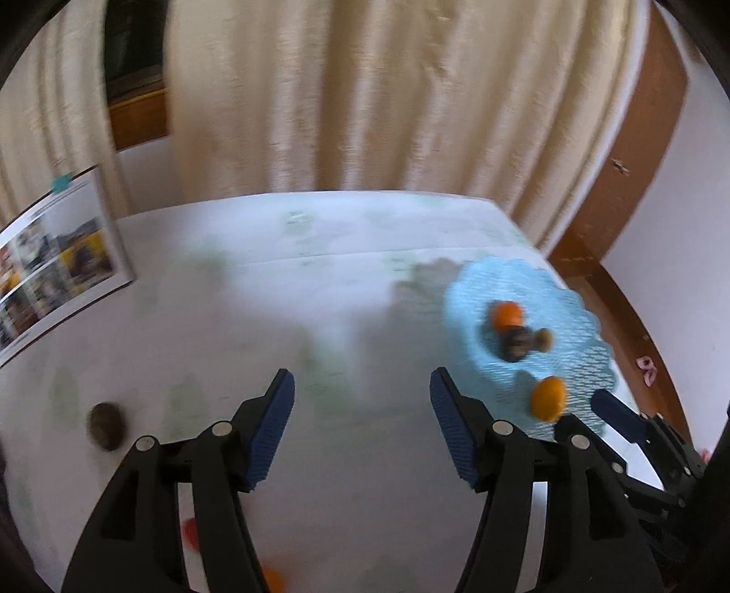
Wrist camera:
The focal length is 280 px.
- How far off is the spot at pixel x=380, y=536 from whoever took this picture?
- 14.6 cm.
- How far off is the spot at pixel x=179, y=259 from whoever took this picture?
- 27.3 cm.
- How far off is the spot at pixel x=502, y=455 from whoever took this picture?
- 6.4 cm.
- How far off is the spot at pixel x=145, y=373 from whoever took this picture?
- 18.7 cm.
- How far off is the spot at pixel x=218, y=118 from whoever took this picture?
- 40.2 cm.
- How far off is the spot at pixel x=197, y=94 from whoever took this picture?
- 33.7 cm.
